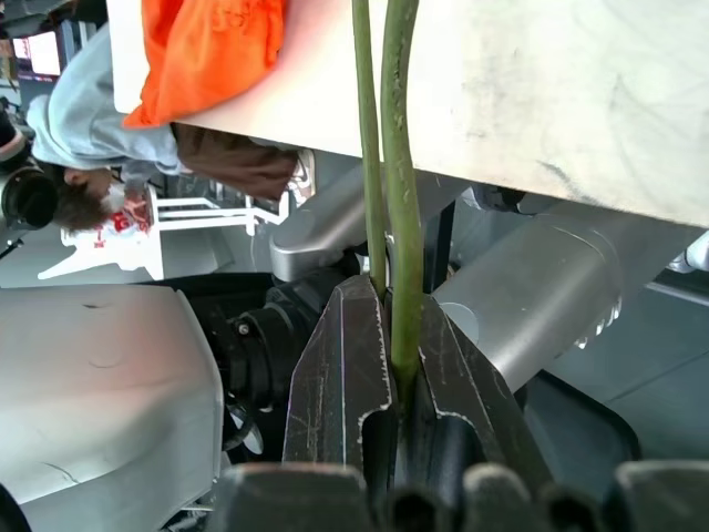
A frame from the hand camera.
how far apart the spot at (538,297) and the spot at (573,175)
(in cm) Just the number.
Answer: 22.3
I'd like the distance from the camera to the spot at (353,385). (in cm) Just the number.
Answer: 6.0
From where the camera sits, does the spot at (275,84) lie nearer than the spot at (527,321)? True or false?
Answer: true
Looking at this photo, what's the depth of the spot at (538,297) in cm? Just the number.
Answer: 32.1
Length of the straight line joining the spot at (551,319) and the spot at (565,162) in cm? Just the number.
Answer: 23.2
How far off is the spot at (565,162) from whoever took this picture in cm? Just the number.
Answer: 11.9
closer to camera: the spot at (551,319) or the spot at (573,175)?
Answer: spot at (573,175)
